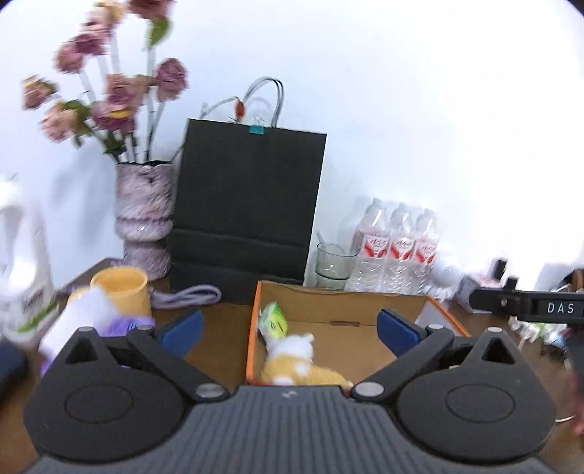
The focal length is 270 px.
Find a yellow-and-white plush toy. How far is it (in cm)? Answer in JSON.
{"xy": [296, 359], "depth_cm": 29.1}
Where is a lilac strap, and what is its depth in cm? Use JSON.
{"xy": [190, 295], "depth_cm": 45.3}
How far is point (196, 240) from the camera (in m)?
0.469
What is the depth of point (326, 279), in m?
0.543
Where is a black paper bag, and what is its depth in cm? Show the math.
Pixel: (248, 204)
Opposite edges: (175, 203), (312, 223)
Span in the image = sqrt((312 - 175)^2 + (223 - 203)^2) = 138 px
Real span: about 24.6 cm
Distance = focal length * real span / span in the image = 270 * 24.6 / 138 = 48.1 cm
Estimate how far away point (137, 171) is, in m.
0.421
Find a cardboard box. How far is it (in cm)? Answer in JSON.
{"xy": [365, 310], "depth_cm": 46.9}
